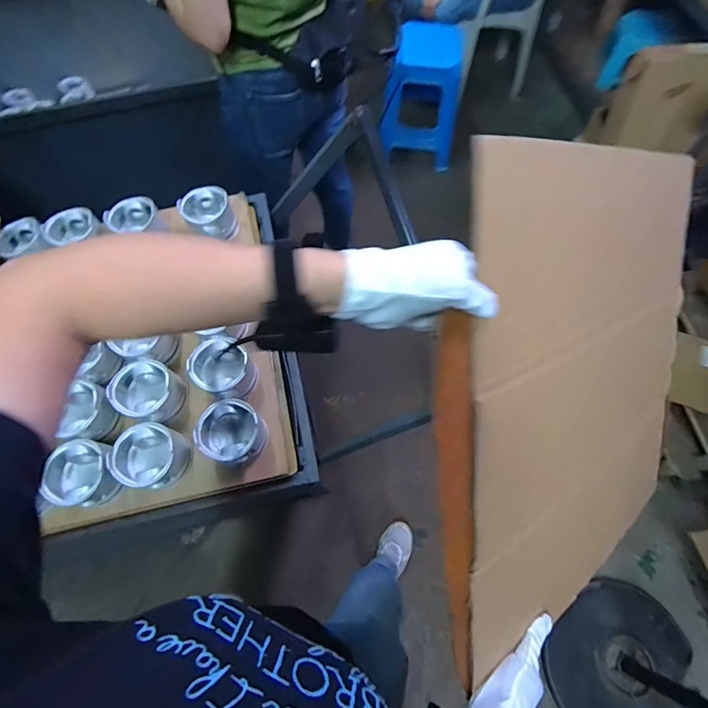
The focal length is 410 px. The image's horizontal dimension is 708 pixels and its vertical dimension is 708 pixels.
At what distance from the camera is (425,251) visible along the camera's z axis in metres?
0.30

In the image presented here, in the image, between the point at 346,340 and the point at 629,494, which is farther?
the point at 346,340

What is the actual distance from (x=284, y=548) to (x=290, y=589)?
116 millimetres

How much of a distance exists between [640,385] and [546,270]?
26.9 cm

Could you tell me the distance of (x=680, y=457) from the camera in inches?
49.65

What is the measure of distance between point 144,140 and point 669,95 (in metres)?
1.55

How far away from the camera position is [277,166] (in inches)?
45.13

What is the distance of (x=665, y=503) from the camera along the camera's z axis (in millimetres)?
1239

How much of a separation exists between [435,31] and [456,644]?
194.4 cm

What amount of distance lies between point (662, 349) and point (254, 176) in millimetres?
1055

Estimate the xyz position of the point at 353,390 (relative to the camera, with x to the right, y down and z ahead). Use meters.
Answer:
(-0.004, 0.136, 1.508)

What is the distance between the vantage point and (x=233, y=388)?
72.0cm

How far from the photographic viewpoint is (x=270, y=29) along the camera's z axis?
0.86m

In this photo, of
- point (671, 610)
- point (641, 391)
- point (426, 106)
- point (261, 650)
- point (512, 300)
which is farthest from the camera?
point (426, 106)

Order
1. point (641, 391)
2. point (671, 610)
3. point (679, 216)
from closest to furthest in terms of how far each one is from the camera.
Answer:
point (679, 216)
point (641, 391)
point (671, 610)

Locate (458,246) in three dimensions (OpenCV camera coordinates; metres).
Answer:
(0.080, -0.083, 0.312)

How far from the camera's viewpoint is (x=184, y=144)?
1378 millimetres

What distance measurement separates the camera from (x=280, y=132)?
1037mm

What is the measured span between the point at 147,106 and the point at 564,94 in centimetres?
195.6

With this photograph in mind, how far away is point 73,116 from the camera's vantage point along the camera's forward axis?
1.25 metres

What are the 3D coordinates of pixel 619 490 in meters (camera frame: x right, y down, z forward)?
(0.487, 0.250, 0.743)

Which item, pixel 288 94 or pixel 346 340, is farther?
pixel 346 340

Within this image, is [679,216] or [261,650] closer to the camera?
[261,650]
